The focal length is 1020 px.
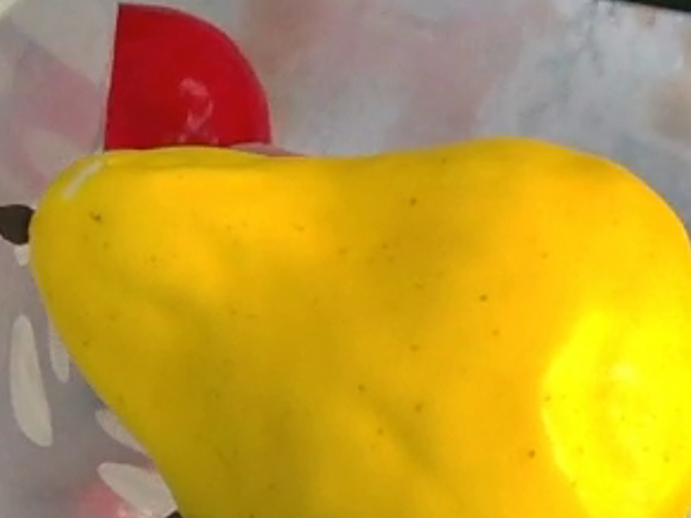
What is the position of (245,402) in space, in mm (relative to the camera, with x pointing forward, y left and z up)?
(109, 10, -15)

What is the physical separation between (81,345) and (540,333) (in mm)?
56

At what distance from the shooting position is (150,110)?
0.298m

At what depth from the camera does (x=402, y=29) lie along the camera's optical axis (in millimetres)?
428

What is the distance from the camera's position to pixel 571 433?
9.7cm

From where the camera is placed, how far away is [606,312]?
0.328 feet

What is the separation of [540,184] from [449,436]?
0.028m

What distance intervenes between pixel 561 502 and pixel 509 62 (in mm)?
372

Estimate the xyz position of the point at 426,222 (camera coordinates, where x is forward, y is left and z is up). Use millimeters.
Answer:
(107, -9, 4)

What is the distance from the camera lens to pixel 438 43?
43.4cm

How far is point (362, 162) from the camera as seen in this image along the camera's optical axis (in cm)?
11.7

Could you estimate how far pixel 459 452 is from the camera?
9.7cm

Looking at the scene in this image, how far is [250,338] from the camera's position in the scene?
11.1 centimetres

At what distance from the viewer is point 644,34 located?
1.596 feet

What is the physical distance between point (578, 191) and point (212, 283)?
0.041 m

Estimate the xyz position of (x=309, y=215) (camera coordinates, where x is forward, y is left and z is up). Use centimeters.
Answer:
(11.4, 0.4, 0.5)

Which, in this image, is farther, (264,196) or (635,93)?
(635,93)

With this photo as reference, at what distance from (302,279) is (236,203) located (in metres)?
0.013

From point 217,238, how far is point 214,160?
11 millimetres
